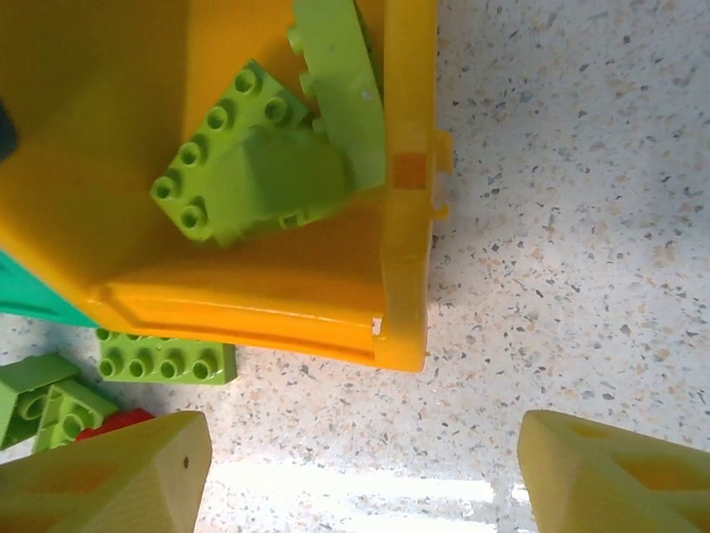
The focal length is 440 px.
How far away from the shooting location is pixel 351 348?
0.448 ft

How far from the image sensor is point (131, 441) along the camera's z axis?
0.246ft

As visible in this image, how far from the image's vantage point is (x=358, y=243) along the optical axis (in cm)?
16.4

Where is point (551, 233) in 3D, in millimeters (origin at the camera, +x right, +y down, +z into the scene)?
(69, -13, 152)

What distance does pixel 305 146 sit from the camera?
5.08 inches

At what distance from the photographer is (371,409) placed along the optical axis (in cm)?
17.5

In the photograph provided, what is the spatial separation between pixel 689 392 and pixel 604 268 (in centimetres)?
5.0

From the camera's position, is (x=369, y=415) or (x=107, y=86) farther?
(x=369, y=415)

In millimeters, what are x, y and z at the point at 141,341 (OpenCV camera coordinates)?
(-94, 31, 188)

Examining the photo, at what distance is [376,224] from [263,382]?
8.4 cm

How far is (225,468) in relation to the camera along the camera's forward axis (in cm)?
19.4

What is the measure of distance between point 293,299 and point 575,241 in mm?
99

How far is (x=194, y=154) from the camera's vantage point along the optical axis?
157 mm

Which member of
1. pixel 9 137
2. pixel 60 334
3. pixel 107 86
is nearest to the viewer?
pixel 9 137

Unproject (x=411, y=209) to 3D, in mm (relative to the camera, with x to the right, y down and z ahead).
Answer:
(12, -13, 94)

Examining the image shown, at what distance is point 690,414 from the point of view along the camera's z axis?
0.478ft

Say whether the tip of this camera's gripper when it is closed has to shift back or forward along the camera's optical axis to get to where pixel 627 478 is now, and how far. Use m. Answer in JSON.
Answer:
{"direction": "back", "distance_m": 0.030}

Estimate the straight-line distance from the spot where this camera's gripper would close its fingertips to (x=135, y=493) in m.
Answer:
0.045

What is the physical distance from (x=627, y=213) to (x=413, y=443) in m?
0.115

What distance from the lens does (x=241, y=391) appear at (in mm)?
189

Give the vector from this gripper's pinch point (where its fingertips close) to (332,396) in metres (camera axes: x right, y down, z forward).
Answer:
(-0.011, 0.017, 0.085)

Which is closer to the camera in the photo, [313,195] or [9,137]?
[9,137]

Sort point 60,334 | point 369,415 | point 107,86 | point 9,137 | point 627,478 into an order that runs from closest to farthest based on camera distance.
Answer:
point 627,478 < point 9,137 < point 107,86 < point 369,415 < point 60,334

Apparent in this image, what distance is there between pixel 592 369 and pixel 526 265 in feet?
0.141

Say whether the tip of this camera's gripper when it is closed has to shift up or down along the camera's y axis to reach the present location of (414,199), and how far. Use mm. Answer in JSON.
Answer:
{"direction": "up", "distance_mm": 50}

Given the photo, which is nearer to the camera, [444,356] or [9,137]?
[9,137]

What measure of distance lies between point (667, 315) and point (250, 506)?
0.183m
